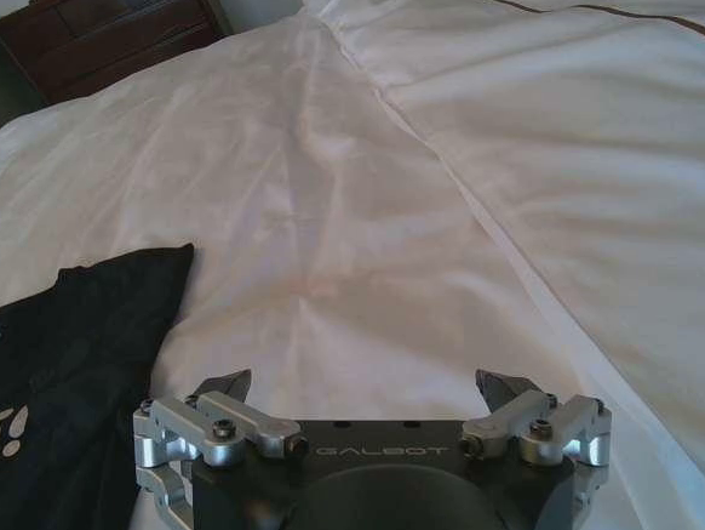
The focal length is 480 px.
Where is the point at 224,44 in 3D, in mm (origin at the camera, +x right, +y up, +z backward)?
(-357, 616, -1316)

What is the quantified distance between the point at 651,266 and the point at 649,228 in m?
0.03

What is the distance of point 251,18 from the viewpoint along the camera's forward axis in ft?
10.14

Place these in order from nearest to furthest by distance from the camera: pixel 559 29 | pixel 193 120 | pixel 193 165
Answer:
pixel 559 29
pixel 193 165
pixel 193 120

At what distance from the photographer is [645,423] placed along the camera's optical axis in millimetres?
205

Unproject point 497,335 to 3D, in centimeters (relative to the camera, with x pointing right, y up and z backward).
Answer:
(9.0, -4.4, -29.6)

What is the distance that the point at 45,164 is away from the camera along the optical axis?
3.089 feet

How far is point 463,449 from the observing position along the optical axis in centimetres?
12.3

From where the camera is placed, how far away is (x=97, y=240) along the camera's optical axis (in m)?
0.61

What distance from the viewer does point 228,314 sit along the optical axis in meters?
0.42

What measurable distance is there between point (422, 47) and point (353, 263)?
28.4cm

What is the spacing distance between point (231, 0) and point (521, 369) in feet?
11.05

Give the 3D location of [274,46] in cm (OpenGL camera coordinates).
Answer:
(-17.9, 50.0, -108.3)

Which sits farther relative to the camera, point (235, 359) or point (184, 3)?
point (184, 3)

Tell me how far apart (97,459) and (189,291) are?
184mm

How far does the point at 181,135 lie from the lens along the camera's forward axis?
0.78 metres

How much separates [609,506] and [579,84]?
0.29m

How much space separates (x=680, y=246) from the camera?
24.1cm

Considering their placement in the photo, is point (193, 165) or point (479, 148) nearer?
point (479, 148)

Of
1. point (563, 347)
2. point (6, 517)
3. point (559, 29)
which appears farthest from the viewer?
point (559, 29)

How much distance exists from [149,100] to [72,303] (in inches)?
27.19

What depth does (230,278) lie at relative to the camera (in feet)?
1.53

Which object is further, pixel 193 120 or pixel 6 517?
pixel 193 120
